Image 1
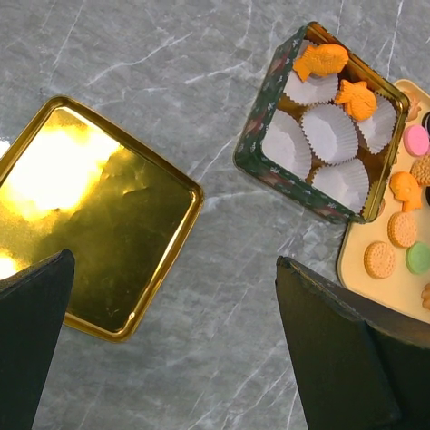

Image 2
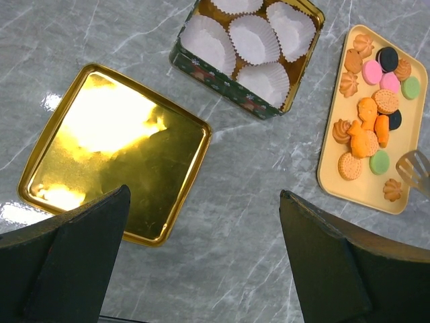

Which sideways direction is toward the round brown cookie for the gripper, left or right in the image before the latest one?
right
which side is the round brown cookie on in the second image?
right
